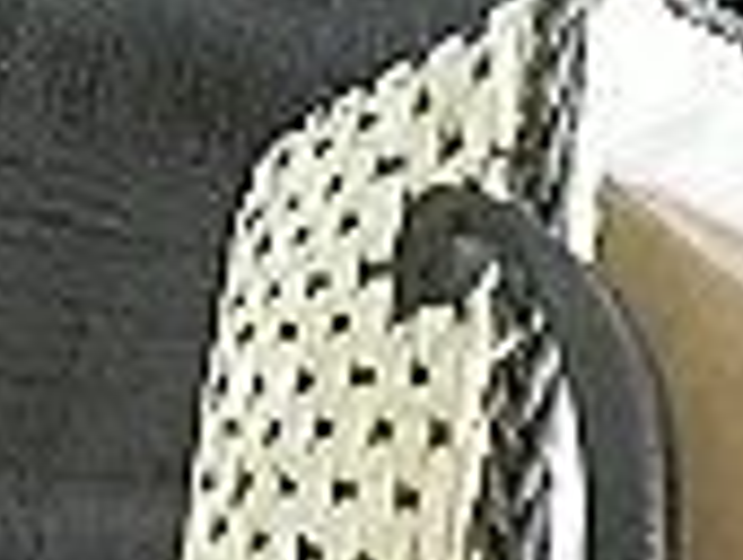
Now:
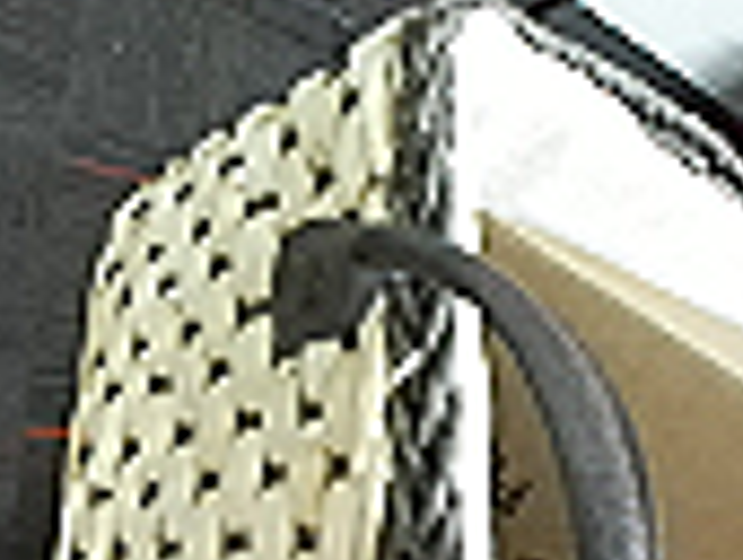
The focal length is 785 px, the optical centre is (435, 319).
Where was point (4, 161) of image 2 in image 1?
[254, 96]
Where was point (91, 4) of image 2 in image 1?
out of view
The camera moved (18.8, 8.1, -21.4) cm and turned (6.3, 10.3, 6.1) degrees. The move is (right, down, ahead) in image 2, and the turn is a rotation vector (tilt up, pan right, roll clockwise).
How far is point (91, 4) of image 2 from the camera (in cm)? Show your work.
Same point in image 1: out of view, so can't triangulate
Depth by eye ≈ 98.9 cm
